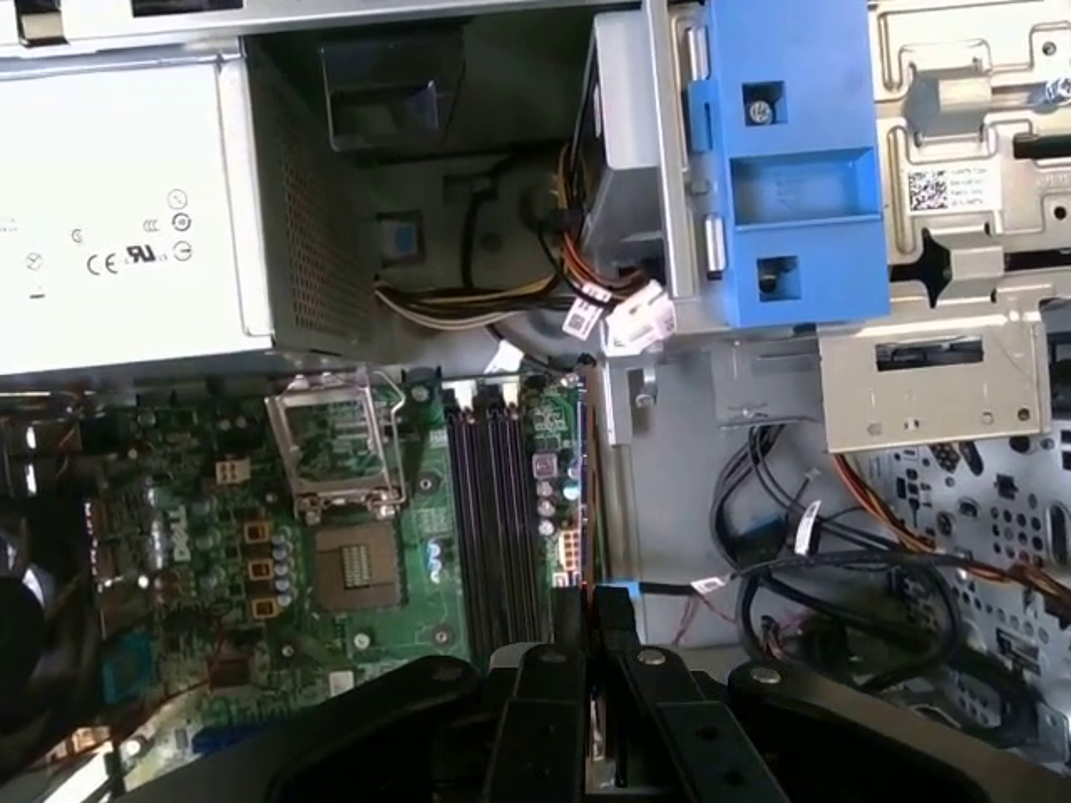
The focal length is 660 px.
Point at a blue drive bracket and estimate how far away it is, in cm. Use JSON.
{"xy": [782, 112], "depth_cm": 16.2}
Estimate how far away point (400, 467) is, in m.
0.31
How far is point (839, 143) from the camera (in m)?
0.16
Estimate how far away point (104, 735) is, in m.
0.30
